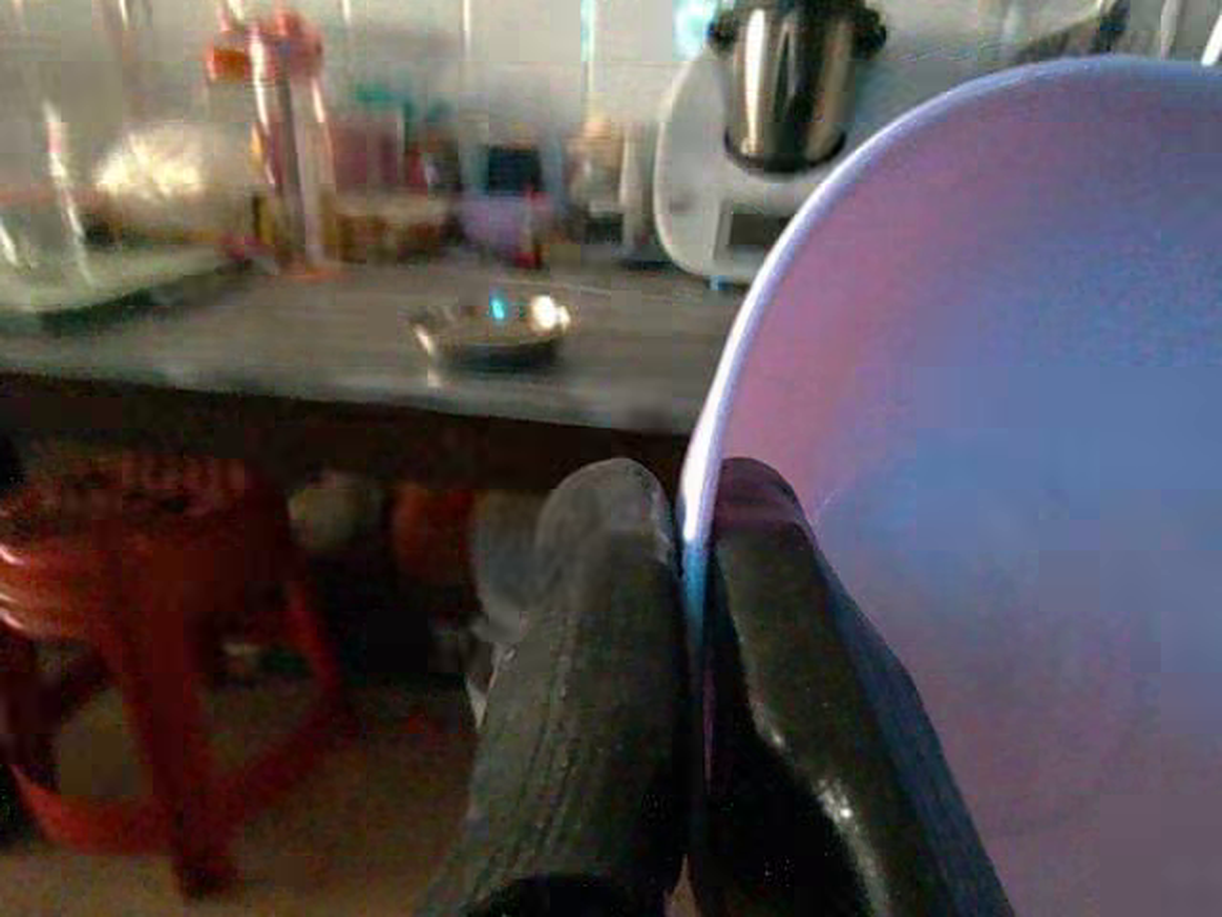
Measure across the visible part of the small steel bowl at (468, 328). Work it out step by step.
Actual size ≈ 12.5 cm
Opposite edges: (411, 328), (569, 328)
Size in pixels = 569 - 411 = 158 px
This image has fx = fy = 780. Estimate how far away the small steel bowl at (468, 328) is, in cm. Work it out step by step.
Depth = focal length × actual size / size in pixels = 780 × 12.5 / 158 = 61.7 cm
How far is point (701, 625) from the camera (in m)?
0.073
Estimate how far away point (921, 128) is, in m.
0.090
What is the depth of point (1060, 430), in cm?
13.5
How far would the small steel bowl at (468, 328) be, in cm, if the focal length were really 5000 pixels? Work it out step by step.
Depth = focal length × actual size / size in pixels = 5000 × 12.5 / 158 = 395.6 cm
